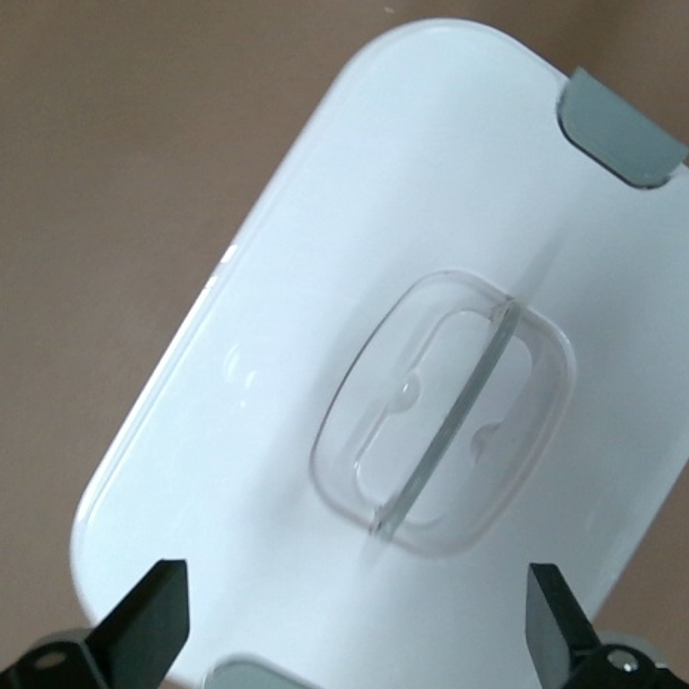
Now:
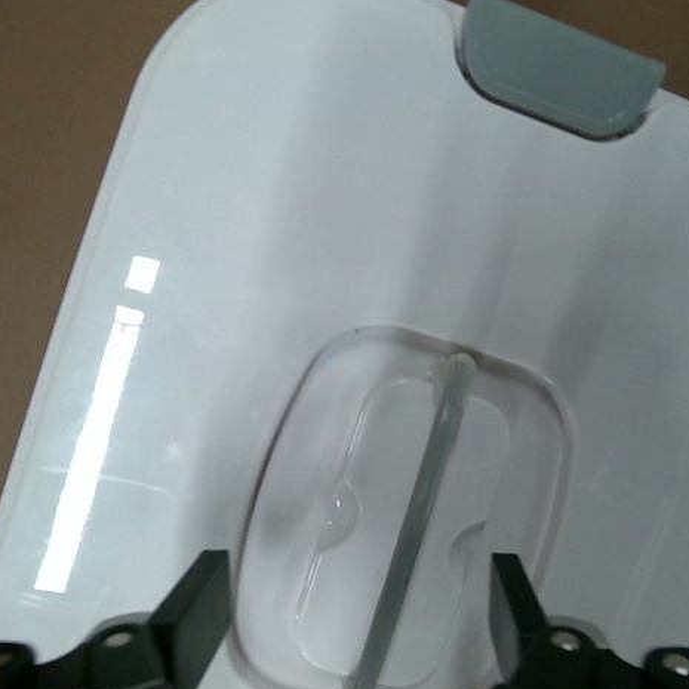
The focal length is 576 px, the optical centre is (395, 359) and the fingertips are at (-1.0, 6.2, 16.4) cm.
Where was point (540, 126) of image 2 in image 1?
[600, 169]
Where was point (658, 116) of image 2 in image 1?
[676, 181]
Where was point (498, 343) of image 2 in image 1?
[539, 304]
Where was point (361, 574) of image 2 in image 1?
[410, 438]
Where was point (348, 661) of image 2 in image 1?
[386, 497]
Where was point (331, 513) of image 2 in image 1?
[400, 391]
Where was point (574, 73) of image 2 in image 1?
[630, 139]
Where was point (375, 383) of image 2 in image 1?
[451, 310]
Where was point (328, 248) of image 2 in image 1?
[440, 213]
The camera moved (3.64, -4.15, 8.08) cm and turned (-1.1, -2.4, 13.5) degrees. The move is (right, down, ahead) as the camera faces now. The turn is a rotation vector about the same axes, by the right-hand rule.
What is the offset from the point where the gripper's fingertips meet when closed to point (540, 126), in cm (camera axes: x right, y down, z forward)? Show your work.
Match in image 1: (600, 169)
Lens distortion: small
Corrected for the turn = (600, 169) rotated by (1.1, 2.4, -13.5) degrees = (576, 107)
Parallax in x = 576 - 540 = 36 px
Pixels from centre = 576 - 395 = 181 px
Depth = (focal length * move right - pixels from centre * move ahead) / parallax = (576 * 3.64 - 181 * 8.08) / 36 = (2096.64 - 1462.48) / 36 = 634.16 / 36 = 17.6 cm
Right of the camera = (x - centre x) * depth / focal length = (540 - 395) * 17.6 / 576 = 4.4 cm
Down from the camera = (y - centre y) * depth / focal length = (126 - 359) * 17.6 / 576 = -7.1 cm
From the fingertips = (right, down, depth) - fingertips = (4.4, -7.1, 17.6) - (-1.0, 6.2, 16.4) = (5.4, -13.3, 1.2) cm
Between the fingers? no
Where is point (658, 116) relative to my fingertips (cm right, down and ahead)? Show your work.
Match in image 1: (676, 181)
Lens distortion: small
Corrected for the turn = (676, 181) rotated by (1.1, 2.4, -13.5) degrees = (656, 100)
Parallax in y = 100 - 116 = -16 px
Pixels from centre = 100 - 359 = -259 px
Depth = (focal length * move down - pixels from centre * move ahead) / parallax = (576 * (-4.15) - (-259) * 8.08) / (-16) = (-2390.4 - (-2092.72)) / (-16) = -297.68 / (-16) = 18.6 cm
Right of the camera = (x - centre x) * depth / focal length = (658 - 395) * 18.6 / 576 = 8.5 cm
Down from the camera = (y - centre y) * depth / focal length = (116 - 359) * 18.6 / 576 = -7.8 cm
From the fingertips = (right, down, depth) - fingertips = (8.5, -7.8, 18.6) - (-1.0, 6.2, 16.4) = (9.5, -14.0, 2.2) cm
Between the fingers? no
